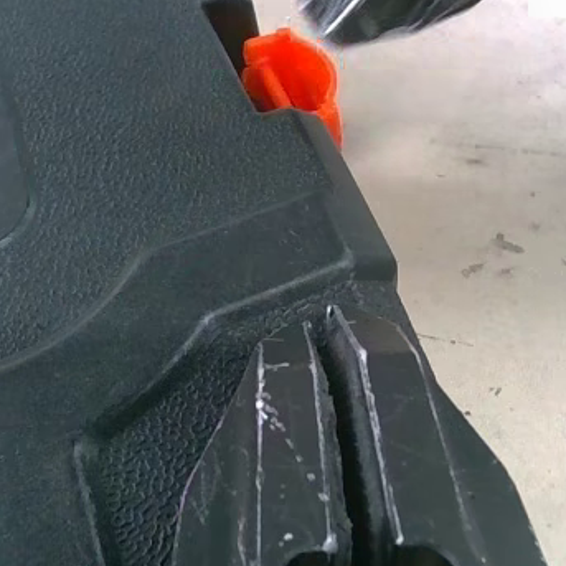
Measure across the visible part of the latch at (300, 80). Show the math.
True size ~ 2.3 cm
Edges: (242, 53), (338, 98)
Size in the image = sqrt((338 - 242)**2 + (98 - 53)**2) = 106 px
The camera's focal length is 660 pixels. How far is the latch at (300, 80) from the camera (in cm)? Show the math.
Distance = focal length * true size / size in the image = 660 * 2.3 / 106 = 14.3 cm
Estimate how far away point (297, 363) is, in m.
0.078
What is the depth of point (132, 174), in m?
0.116
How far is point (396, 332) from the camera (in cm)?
8.4
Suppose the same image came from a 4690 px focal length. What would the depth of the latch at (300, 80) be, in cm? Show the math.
Distance = focal length * true size / size in the image = 4690 * 2.3 / 106 = 101.8 cm
